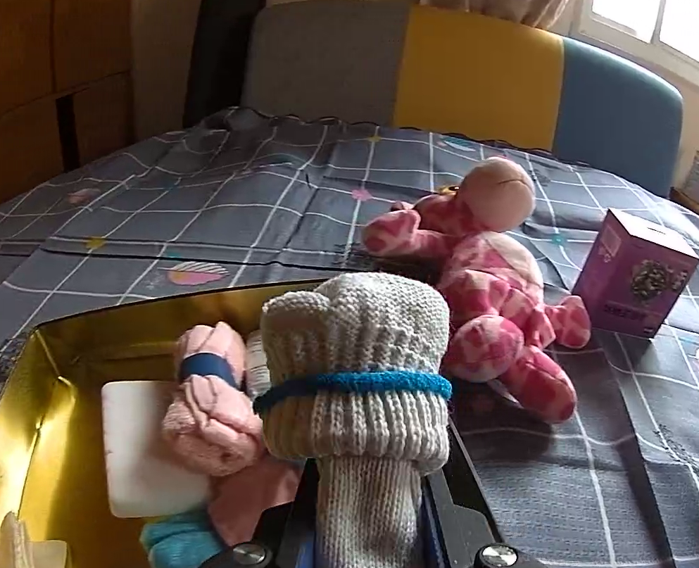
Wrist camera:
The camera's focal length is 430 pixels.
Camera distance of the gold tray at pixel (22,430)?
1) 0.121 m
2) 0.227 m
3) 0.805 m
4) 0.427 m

2

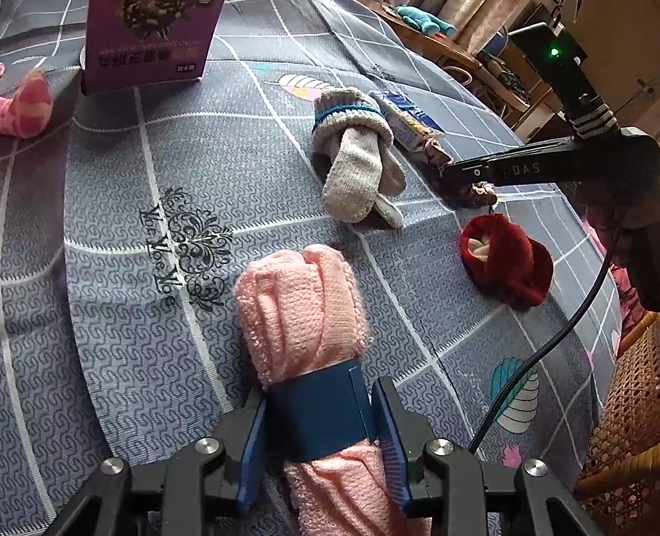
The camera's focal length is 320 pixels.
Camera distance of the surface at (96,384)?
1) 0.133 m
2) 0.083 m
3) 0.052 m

2

